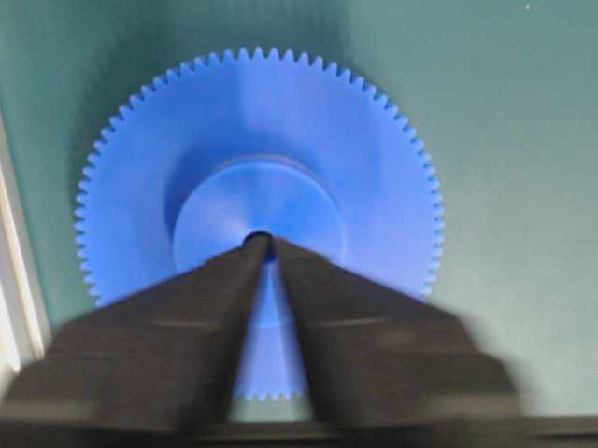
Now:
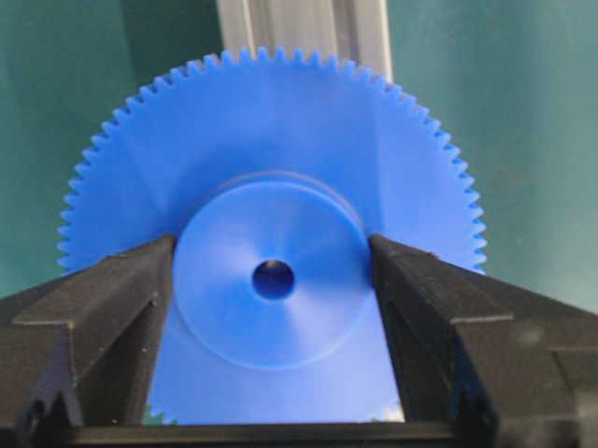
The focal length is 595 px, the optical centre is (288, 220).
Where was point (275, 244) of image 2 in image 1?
moved
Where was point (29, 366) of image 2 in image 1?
on the gripper
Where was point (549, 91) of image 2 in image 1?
out of view
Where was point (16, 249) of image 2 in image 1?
out of view
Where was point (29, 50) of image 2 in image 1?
out of view
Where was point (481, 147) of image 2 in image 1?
out of view
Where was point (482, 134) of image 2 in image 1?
out of view
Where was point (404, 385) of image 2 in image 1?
on the gripper
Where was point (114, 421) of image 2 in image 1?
on the gripper
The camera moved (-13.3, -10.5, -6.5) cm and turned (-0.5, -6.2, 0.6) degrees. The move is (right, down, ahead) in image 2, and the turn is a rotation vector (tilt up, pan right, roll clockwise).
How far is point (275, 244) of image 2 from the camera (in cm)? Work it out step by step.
Match in image 1: it moved, so can't triangulate
Depth by eye ≈ 15.3 cm
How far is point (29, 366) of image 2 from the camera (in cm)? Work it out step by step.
Match in image 1: it moves with the camera, so can't triangulate
Depth by eye ≈ 8.7 cm
